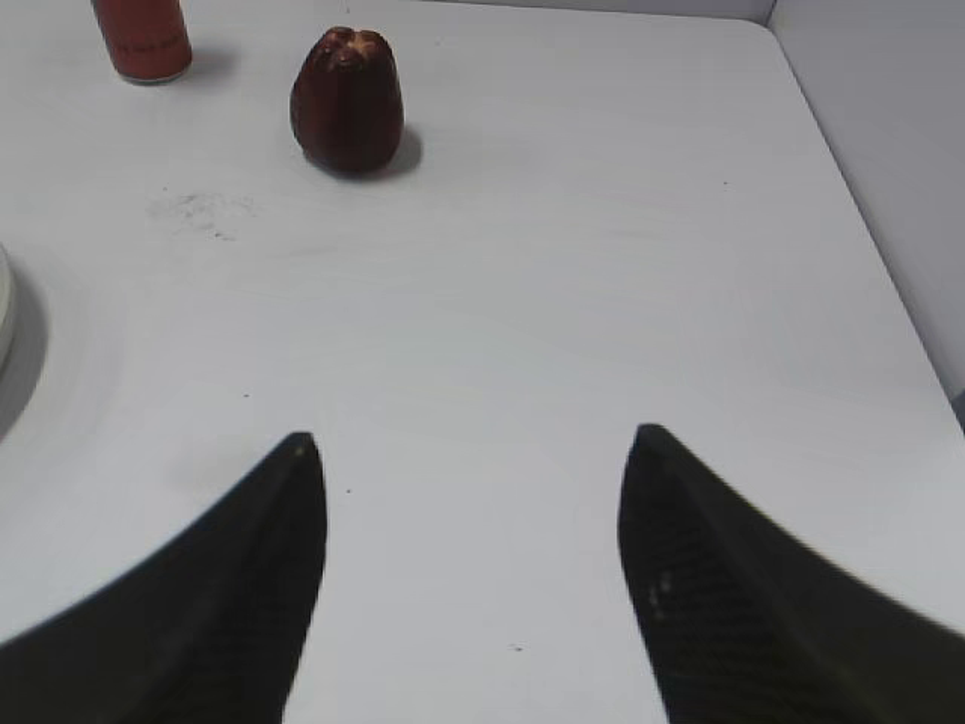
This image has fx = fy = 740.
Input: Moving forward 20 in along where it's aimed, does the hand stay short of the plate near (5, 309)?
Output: no
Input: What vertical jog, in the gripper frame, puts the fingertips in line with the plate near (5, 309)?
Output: down by 2.7 in
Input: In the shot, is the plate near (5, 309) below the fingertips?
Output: no
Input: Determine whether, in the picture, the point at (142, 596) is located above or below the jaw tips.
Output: below
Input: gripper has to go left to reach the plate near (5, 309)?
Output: yes
